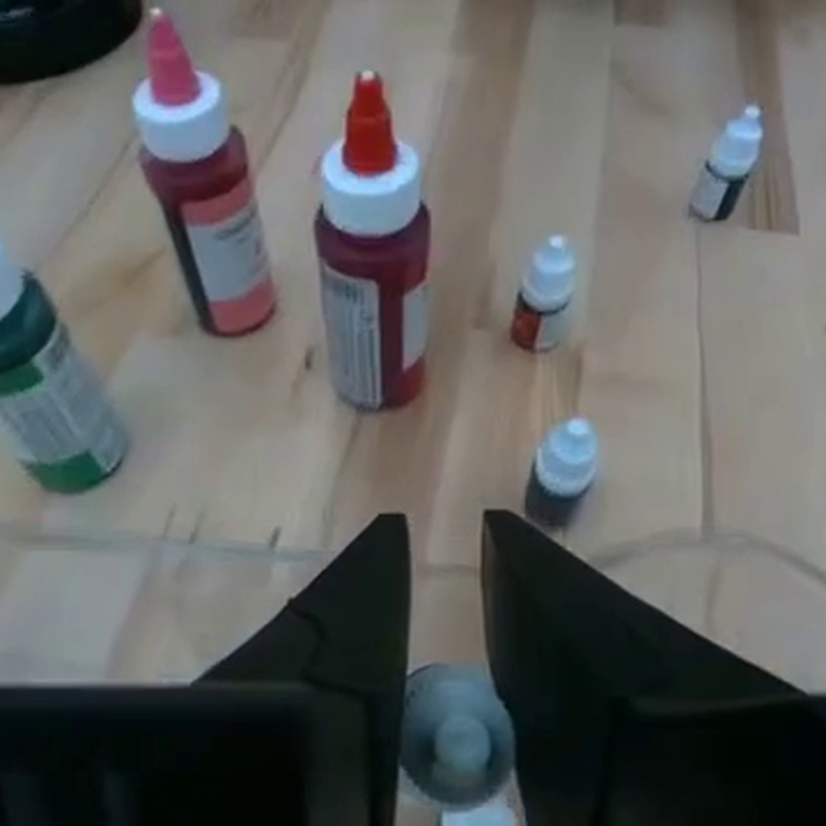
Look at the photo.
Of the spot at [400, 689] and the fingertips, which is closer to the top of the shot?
the fingertips
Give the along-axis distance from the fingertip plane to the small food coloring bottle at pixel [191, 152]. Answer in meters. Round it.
approximately 0.15 meters
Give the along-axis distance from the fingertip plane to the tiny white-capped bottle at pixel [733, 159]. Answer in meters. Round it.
approximately 0.23 meters
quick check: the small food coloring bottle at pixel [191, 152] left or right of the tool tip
left
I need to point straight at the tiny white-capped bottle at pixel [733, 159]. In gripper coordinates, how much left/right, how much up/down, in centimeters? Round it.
13 centimeters right; 5 centimeters up
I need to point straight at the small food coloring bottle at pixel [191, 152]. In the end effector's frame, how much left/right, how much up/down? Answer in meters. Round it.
0.07 meters left; 0.06 meters up
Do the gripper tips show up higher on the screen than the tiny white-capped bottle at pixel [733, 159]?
no
